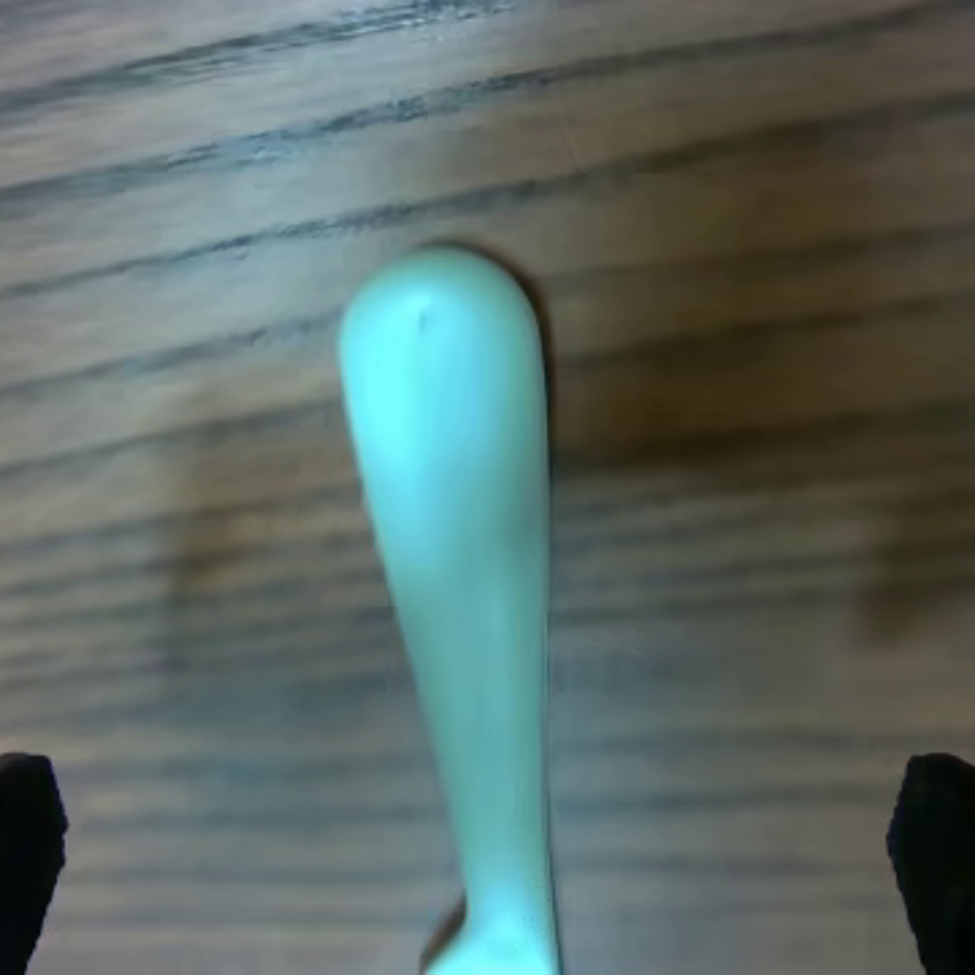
**Question:** up/down in my cam frame to face the bent white utensil
**Answer:** Up.

**Question:** How far laterally do the gripper fingers have to travel to be aligned with the bent white utensil?
**Answer:** Left by 0.003 m.

**Question:** How far must you still advance to be level with the bent white utensil?
**Answer:** Around 0.022 m.

